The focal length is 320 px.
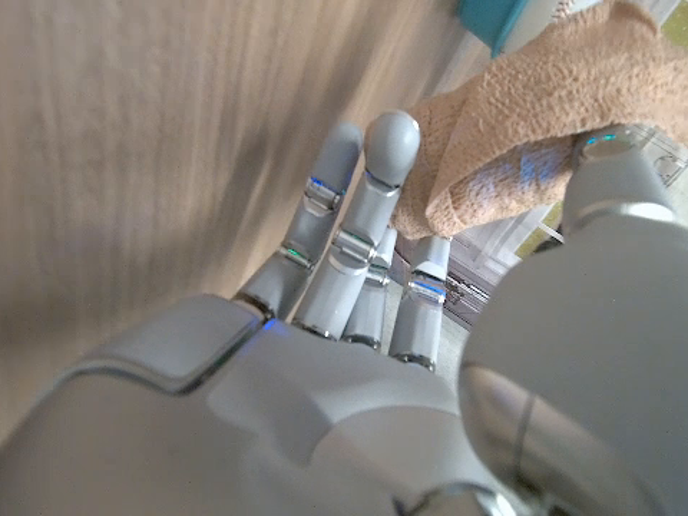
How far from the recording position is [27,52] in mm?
71

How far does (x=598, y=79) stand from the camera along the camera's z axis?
0.085 m

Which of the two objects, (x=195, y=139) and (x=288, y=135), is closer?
(x=195, y=139)

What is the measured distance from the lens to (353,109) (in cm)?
20.6

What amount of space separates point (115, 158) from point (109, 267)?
4.0cm

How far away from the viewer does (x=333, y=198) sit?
0.116m

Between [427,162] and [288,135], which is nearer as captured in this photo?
[427,162]

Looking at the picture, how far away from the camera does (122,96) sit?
0.090m

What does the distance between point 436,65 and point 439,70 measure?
2.1cm

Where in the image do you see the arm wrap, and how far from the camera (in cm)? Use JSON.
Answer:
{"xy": [589, 102], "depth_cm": 8.5}

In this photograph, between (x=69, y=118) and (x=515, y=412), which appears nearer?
(x=515, y=412)

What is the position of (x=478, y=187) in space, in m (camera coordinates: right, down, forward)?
(0.049, -0.024, 0.111)

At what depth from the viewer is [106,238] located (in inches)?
4.41

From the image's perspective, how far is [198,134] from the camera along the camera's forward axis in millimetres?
117

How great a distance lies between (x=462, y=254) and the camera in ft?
2.265

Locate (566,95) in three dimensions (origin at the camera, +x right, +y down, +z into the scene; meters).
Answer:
(0.066, -0.044, 0.088)

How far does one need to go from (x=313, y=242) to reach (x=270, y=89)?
6.2 centimetres
